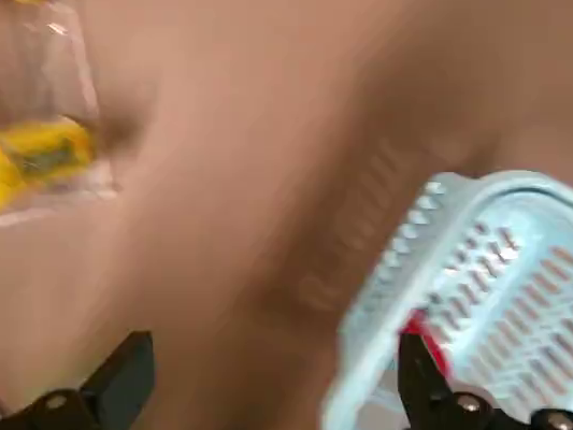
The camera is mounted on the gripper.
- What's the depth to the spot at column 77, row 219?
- Estimated at 52.3 cm.
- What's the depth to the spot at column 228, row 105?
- Estimated at 47.7 cm.
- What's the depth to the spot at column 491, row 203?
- Estimated at 33.2 cm.
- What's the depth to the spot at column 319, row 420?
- Estimated at 60.9 cm.
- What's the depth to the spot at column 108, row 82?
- Estimated at 47.3 cm.
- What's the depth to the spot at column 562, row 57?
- Estimated at 45.0 cm.
